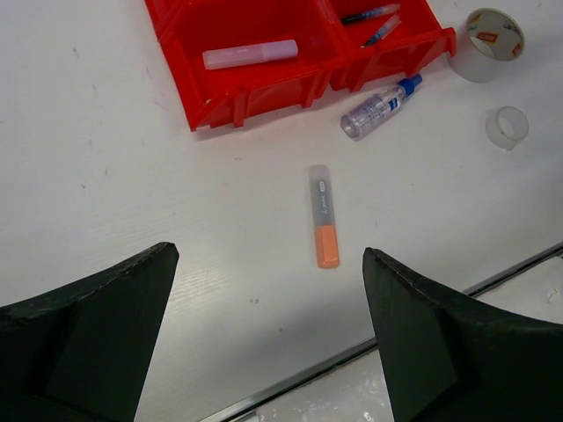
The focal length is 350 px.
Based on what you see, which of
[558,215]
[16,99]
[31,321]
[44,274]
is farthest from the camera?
[558,215]

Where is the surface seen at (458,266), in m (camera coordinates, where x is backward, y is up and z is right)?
(-0.404, -0.062, 0.209)

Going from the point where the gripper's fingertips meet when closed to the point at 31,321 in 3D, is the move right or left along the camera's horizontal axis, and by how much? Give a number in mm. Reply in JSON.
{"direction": "left", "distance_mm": 42}

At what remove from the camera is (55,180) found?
363 millimetres

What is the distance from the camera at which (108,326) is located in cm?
9.4

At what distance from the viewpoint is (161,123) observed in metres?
0.397

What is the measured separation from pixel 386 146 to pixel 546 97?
27.3 centimetres

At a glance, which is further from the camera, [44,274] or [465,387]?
[44,274]

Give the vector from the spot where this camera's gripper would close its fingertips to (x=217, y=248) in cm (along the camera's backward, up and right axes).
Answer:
(-22.0, -2.0, -6.2)

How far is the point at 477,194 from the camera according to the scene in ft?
1.423

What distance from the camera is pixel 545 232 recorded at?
1.424 ft

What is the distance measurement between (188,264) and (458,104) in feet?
1.341

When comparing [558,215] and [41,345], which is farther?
[558,215]

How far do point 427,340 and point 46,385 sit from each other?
0.084m

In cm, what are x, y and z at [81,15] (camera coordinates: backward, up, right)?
(-41.9, 24.4, -24.6)

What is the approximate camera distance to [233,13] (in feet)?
1.267

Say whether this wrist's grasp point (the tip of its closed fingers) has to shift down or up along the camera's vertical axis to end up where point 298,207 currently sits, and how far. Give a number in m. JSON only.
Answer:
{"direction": "up", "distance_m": 0.025}

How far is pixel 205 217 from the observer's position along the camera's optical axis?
0.376 m

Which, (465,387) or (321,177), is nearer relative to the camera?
(465,387)

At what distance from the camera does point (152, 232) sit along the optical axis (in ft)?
1.191

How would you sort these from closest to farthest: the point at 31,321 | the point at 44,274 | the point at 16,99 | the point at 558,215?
the point at 31,321 → the point at 44,274 → the point at 16,99 → the point at 558,215

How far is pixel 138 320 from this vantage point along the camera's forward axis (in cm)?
11.4

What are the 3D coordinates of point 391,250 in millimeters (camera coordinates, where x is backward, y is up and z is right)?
(-397, -42, 127)

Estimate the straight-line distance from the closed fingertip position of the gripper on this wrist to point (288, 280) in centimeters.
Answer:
22.9

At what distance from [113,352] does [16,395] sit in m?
0.033

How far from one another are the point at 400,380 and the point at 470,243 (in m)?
0.368

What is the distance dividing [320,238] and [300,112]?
0.162 m
